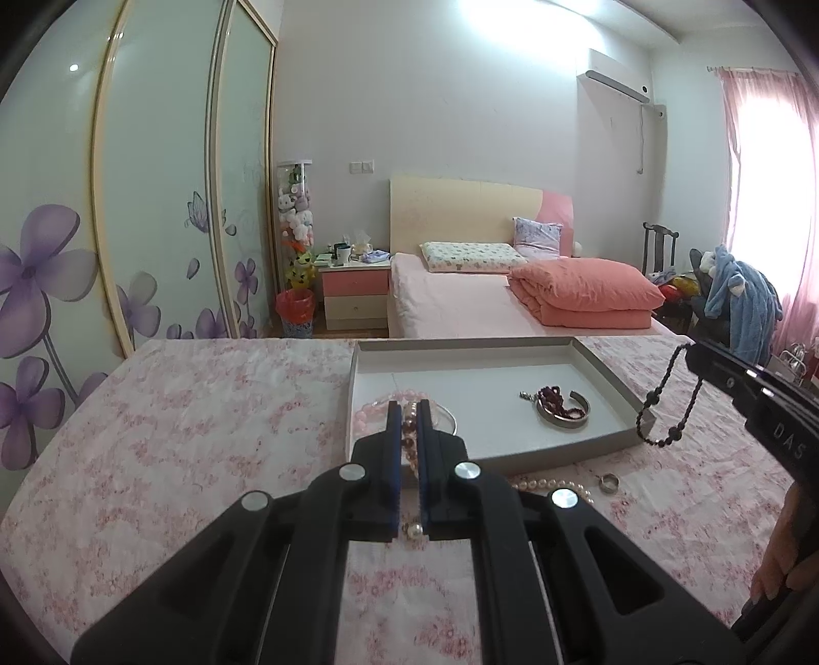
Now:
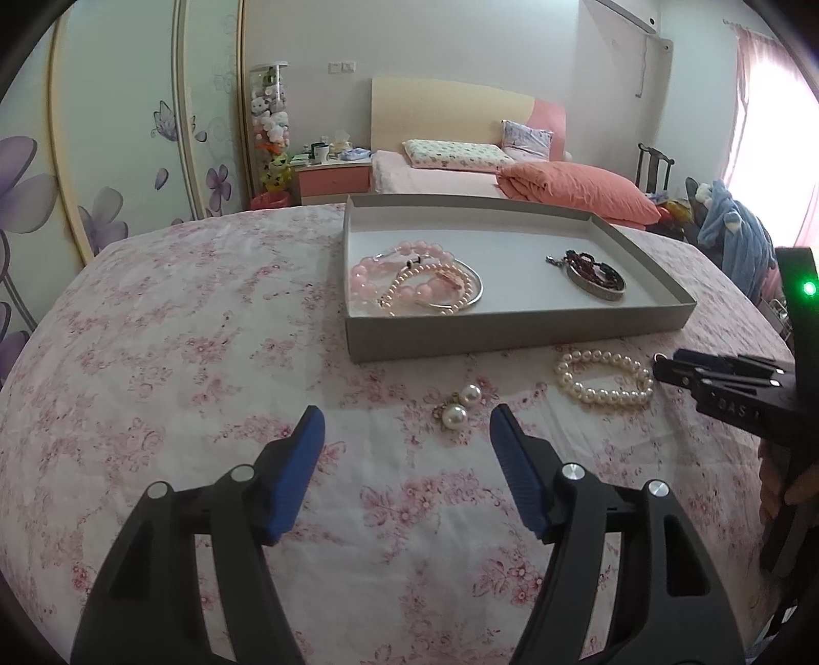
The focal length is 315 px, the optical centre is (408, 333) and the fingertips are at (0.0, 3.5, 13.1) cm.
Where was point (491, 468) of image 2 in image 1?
[437, 566]
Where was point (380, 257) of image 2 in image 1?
[377, 403]
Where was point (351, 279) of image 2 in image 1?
[354, 424]
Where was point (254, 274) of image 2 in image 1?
[280, 408]
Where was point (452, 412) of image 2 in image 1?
[413, 528]
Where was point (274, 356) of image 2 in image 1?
[295, 479]
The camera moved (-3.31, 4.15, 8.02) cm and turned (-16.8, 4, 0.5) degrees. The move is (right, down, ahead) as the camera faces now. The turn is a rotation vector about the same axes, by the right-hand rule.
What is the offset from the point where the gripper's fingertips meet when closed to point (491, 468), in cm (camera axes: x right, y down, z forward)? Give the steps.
Match in image 1: (437, 566)
Lens distortion: significant, but it mostly cancels in the depth
Without the rotation = (437, 566) rotated by (16.8, -4, -0.5) degrees = (414, 445)
Shift in x = 414 − 491 = -77 px
Pixels from centre = 414 − 408 = 6 px
Depth = (focal length × move right − pixels from centre × move ahead) / shift = (315 × (-3.31) − 6 × 8.02) / (-77) = (-1042.65 − 48.12) / (-77) = -1090.77 / (-77) = 14.2 cm
Right of the camera ≈ 4.1 cm
Down from the camera ≈ 6.7 cm
Offset = (right, down, depth) − fingertips = (4.1, 6.7, 14.2) − (0.0, 3.5, 13.1) = (4.1, 3.2, 1.1) cm
Between the fingers? no
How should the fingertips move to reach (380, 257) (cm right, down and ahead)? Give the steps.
Match in image 1: (377, 403)
Lens distortion: too large to triangulate
Estimated depth ≈ 26.4 cm
Right of the camera ≈ -2.4 cm
Down from the camera ≈ -6.6 cm
Offset = (right, down, depth) − fingertips = (-2.4, -6.6, 26.4) − (0.0, 3.5, 13.1) = (-2.4, -10.1, 13.3) cm
Between the fingers? no
